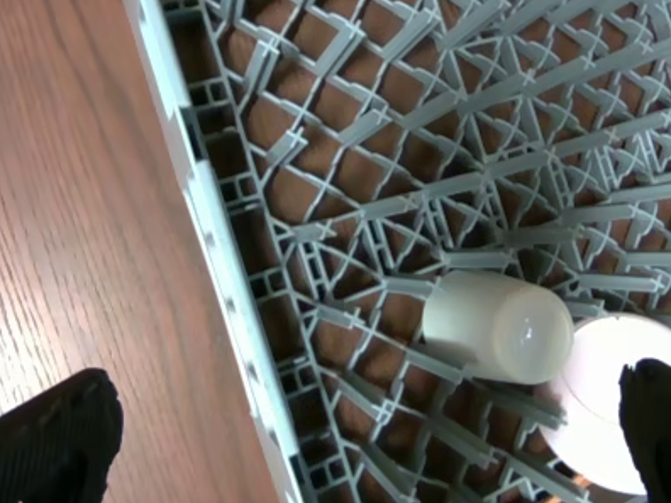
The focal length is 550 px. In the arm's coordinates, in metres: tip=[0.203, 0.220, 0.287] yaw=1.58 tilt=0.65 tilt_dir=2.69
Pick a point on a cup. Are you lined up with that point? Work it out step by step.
Cup: pixel (495, 319)
Spot straight below the gripper: (230, 306)
Offset right in the image ≈ 0.151 m
Offset up in the image ≈ -0.008 m
Image right, in the arm's axes = (cos(yaw), sin(yaw)) = (cos(1.58), sin(1.58)) = (-0.009, 1.000)
Image up, in the arm's axes = (-sin(yaw), cos(yaw)) = (-1.000, -0.009)
Move = offset right * image right + offset up * image up = 0.151 * (-0.009, 1.000) + (-0.008) * (-1.000, -0.009) = (0.007, 0.151) m
Target = tip + move = (0.203, 0.220) + (0.007, 0.151) = (0.210, 0.371) m
Length of the move = sqrt(0.007^2 + 0.151^2) = 0.151 m
Lined up (within 0.02 m)? 0.151 >= 0.02, so no
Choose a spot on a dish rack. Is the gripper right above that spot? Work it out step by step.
Dish rack: pixel (490, 82)
Spot straight below the gripper: (230, 306)
Offset right in the image ≈ 0.205 m
Offset up in the image ≈ 0.171 m
Image right, in the arm's axes = (cos(yaw), sin(yaw)) = (cos(1.58), sin(1.58)) = (-0.009, 1.000)
Image up, in the arm's axes = (-sin(yaw), cos(yaw)) = (-1.000, -0.009)
Move = offset right * image right + offset up * image up = 0.205 * (-0.009, 1.000) + 0.171 * (-1.000, -0.009) = (-0.173, 0.203) m
Target = tip + move = (0.203, 0.220) + (-0.173, 0.203) = (0.030, 0.423) m
Length of the move = sqrt((-0.173)^2 + 0.203^2) = 0.267 m
Lined up (within 0.02 m)? 0.267 >= 0.02, so no
